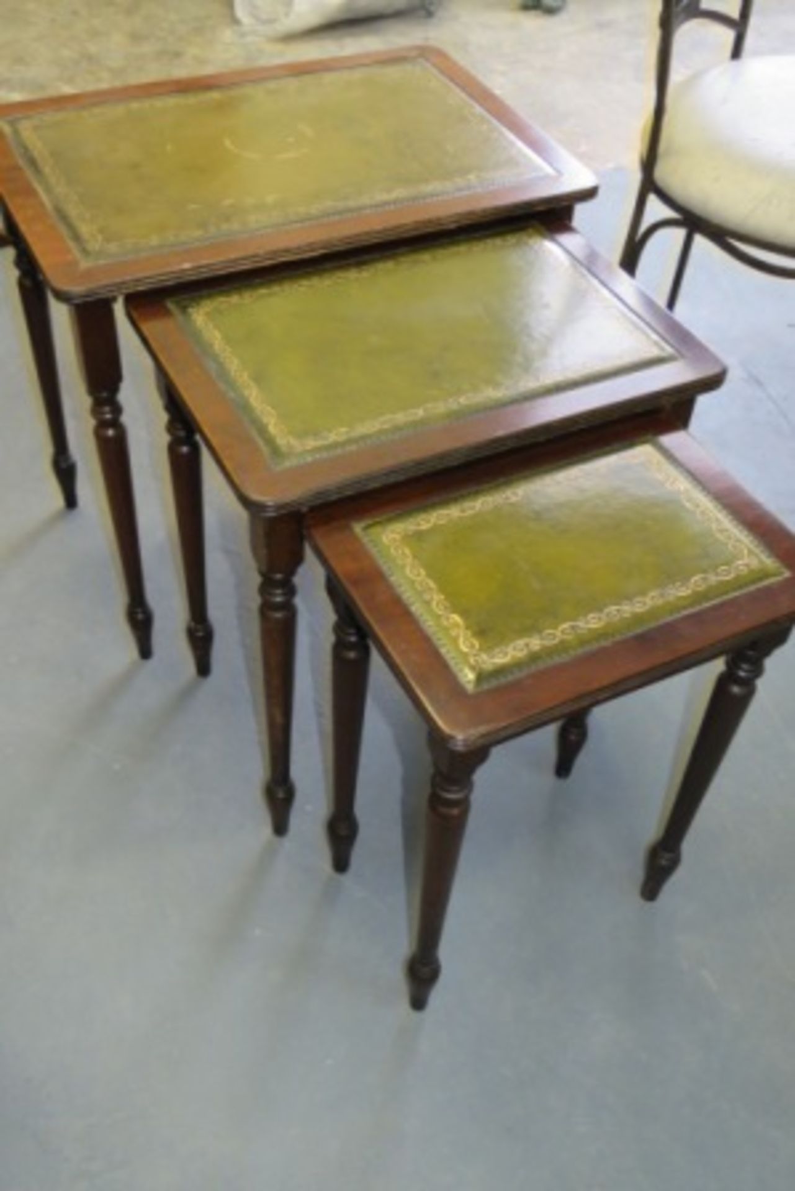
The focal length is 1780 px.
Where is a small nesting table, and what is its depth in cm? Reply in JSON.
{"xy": [390, 396], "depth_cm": 147.8}
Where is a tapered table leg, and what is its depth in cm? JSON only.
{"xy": [115, 450], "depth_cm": 167.5}
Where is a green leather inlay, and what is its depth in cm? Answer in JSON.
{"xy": [262, 155], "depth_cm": 169.8}
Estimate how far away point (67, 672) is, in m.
1.866
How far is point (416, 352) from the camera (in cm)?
152.1
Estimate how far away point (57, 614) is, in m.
1.928
